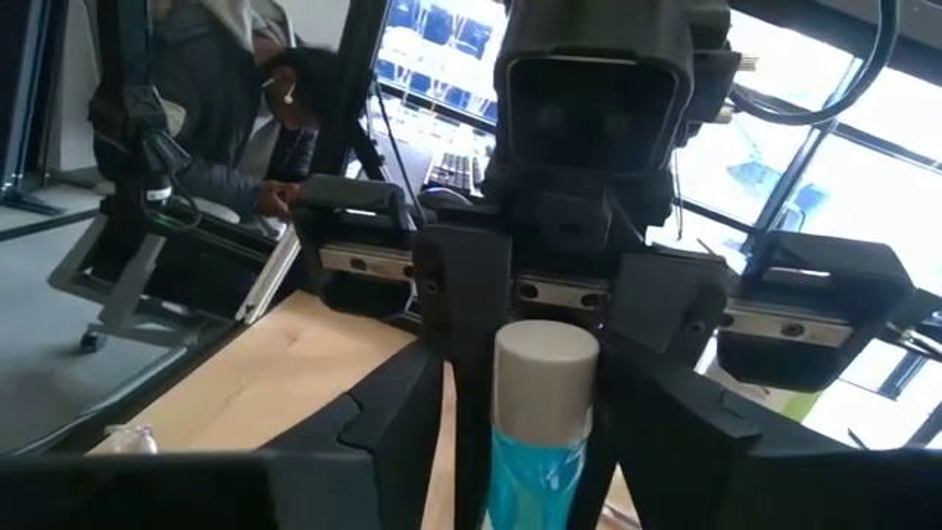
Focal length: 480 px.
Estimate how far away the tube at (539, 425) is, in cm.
10.1
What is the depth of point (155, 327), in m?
1.16
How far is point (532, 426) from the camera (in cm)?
9.6
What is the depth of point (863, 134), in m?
3.17
